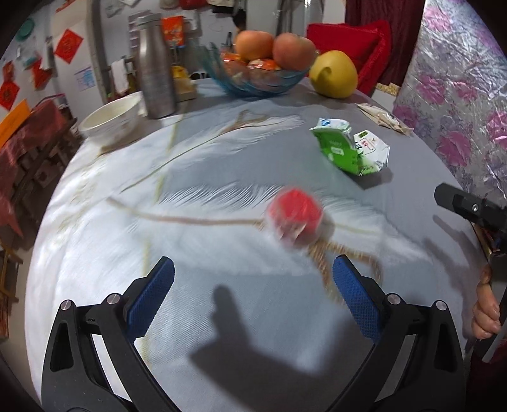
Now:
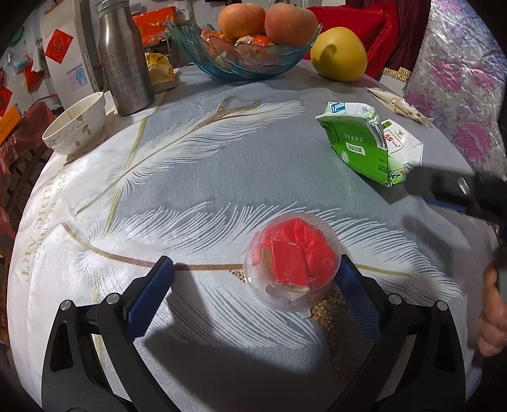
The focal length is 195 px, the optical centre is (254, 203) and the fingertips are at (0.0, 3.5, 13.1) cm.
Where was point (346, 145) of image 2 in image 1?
[331, 149]
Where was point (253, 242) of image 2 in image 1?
[268, 207]
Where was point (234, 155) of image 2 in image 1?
[252, 153]
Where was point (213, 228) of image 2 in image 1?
[240, 199]
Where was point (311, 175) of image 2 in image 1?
[306, 168]
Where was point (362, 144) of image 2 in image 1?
[341, 147]
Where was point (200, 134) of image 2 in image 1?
[226, 138]
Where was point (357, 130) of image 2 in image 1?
[337, 138]
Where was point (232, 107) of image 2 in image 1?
[246, 119]
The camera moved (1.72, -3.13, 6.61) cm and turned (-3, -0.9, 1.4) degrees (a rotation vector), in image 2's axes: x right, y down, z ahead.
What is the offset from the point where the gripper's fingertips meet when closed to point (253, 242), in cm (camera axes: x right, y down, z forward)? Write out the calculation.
Match in image 1: (268, 207)
Lens distortion: small
With the camera's turn undone = (268, 207) rotated by (3, 0.9, -1.4) degrees = (271, 196)
Shift in y = 196 - 242 = -46 px
Pixels from centre = 196 - 203 = -7 px
Depth = (focal length × move down - pixels from centre × move ahead) / shift = (195 × (-3.13) - (-7) × 6.61) / (-46) = (-610.35 - (-46.27)) / (-46) = -564.08 / (-46) = 12.3 cm
Right of the camera = (x - centre x) × depth / focal length = (253 - 254) × 12.3 / 195 = -0.1 cm
Down from the camera = (y - centre y) × depth / focal length = (242 - 203) × 12.3 / 195 = 2.5 cm
From the fingertips = (right, down, depth) - fingertips = (-0.1, 2.5, 12.3) - (0.0, 3.5, 13.1) = (-0.1, -1.0, -0.8) cm
Between the fingers? maybe
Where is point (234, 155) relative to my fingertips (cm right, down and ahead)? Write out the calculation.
Match in image 1: (252, 153)
Lens distortion: small
With the camera's turn undone = (252, 153) rotated by (3, 0.9, -1.4) degrees = (254, 142)
Shift in x = 254 - 234 = 20 px
Pixels from centre = 254 - 254 = 0 px
Depth = (focal length × move right - pixels from centre × move ahead) / shift = (195 × 1.72 - 0 × 6.61) / 20 = (335.4 - 0) / 20 = 335.4 / 20 = 16.8 cm
Right of the camera ≈ -1.7 cm
Down from the camera ≈ -4.3 cm
From the fingertips = (right, down, depth) - fingertips = (-1.7, -4.3, 16.8) - (0.0, 3.5, 13.1) = (-1.7, -7.8, 3.7) cm
Between the fingers? no
